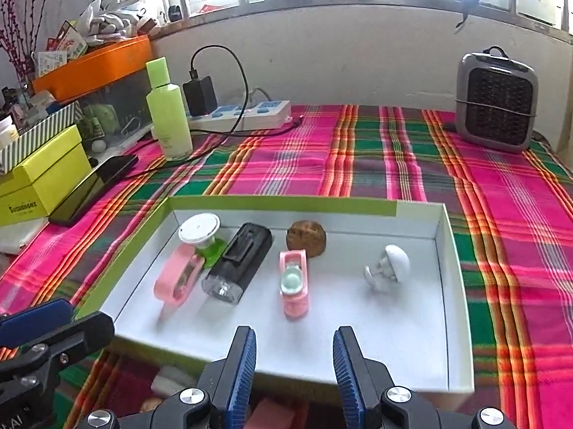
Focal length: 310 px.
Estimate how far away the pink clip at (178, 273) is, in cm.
23.0
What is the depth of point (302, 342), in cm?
19.0
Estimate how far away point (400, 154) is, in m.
0.35
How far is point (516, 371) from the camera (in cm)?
14.9
